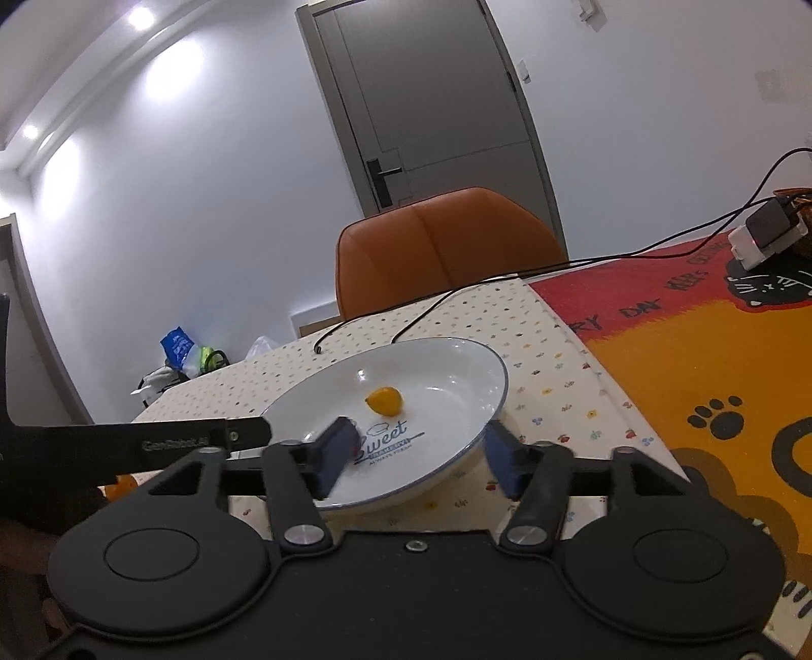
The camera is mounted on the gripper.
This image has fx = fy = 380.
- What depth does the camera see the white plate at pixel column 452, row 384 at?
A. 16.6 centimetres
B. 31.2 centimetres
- B.
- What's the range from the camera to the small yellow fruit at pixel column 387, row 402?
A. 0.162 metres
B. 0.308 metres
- B.
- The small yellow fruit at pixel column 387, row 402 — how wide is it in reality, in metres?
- 0.027 metres.
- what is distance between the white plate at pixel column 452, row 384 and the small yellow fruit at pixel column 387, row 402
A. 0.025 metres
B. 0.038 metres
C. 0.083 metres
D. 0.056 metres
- D.
